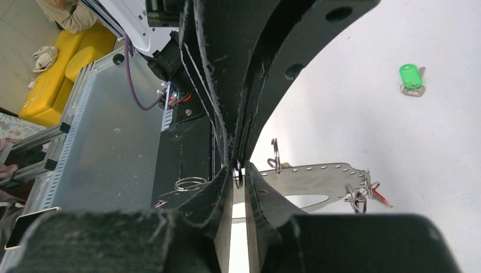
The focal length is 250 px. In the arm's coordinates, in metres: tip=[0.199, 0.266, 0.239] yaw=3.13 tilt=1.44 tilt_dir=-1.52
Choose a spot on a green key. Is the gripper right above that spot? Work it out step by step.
Green key: pixel (411, 77)
Going straight down, the gripper lands at: (238, 168)
Error right in the picture: about 0.177 m
Error up in the picture: about 0.198 m
Picture right, in the arm's axes = (cos(yaw), sin(yaw)) = (cos(3.13), sin(3.13)) = (-1.000, 0.012)
Picture up, in the arm's axes = (-sin(yaw), cos(yaw)) = (-0.012, -1.000)
Move = error right * picture right + error up * picture up = 0.177 * (-1.000, 0.012) + 0.198 * (-0.012, -1.000) = (-0.179, -0.196) m
Target = tip + move = (0.199, 0.266) + (-0.179, -0.196) = (0.020, 0.070) m
Distance to move = sqrt((-0.179)^2 + (-0.196)^2) = 0.265 m
Lined up (within 0.02 m)? 0.265 >= 0.02, so no
